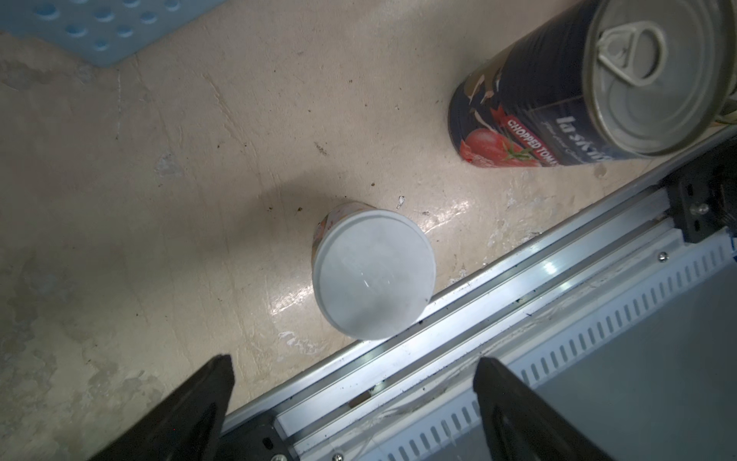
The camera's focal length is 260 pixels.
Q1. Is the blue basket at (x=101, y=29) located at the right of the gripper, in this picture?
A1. nope

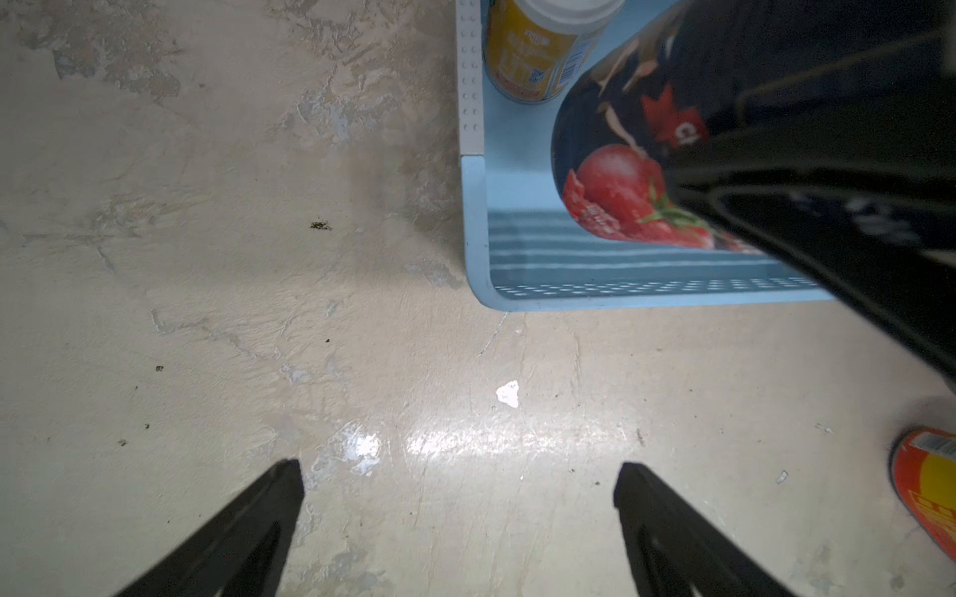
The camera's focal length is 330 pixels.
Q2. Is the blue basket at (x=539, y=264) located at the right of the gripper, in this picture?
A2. yep

